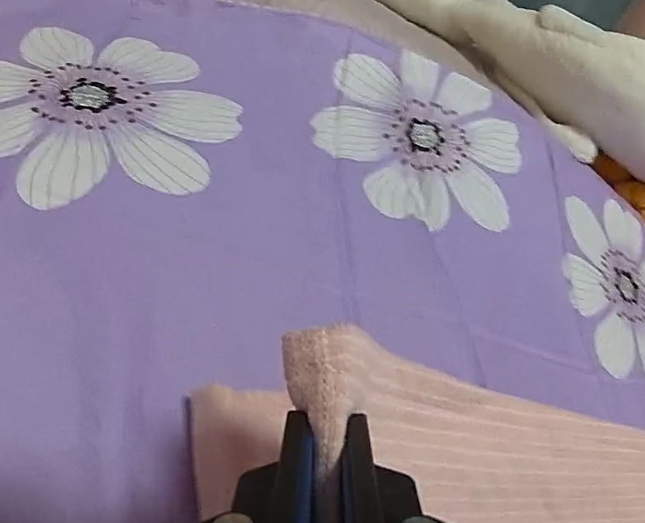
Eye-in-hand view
How far into the scene is pixel (3, 388), counting from the camera? Tell me briefly. It's roughly 186 mm from the lens.
Find the depth of the pink cloth seen at (539, 472). Tell me briefly. It's roughly 159 mm from the lens.
Does this frame include the white plush goose? Yes.
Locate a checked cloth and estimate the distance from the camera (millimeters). I can't answer that: there isn't a checked cloth in the photo.
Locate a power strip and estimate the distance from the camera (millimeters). This image doesn't seem to have a power strip in it.
